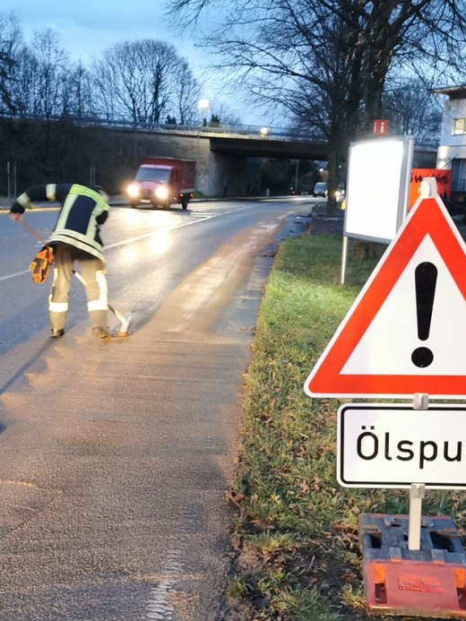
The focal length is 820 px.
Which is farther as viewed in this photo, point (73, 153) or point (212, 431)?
point (73, 153)

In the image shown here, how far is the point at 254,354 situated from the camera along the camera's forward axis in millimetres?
8138

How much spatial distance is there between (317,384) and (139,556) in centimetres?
127

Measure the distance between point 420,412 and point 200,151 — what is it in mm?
72354

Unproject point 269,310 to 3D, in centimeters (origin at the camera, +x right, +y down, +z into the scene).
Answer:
(45, 1, 1024)

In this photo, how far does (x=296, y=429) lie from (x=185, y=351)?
2971mm

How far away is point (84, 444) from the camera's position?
5290mm

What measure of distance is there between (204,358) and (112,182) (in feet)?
184

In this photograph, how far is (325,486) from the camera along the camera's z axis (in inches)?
179

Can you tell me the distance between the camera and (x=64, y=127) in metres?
57.0

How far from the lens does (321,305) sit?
10.8 meters

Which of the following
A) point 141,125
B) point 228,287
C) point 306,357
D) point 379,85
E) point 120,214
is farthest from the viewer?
point 141,125

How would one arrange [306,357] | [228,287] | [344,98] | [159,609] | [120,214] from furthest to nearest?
[120,214]
[344,98]
[228,287]
[306,357]
[159,609]

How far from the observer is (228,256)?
19197mm

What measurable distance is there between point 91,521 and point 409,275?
2067 millimetres

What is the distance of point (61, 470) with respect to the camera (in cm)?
482

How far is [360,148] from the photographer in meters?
12.6

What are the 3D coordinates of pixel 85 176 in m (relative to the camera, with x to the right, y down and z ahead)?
(-10.67, -9.68, 59.66)

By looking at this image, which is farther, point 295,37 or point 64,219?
point 295,37

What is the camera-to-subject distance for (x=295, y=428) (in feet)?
18.2

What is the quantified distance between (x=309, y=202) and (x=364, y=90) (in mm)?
55086

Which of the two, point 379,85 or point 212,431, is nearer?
point 212,431

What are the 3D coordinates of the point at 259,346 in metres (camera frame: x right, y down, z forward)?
(0.26, 0.36, 8.24)
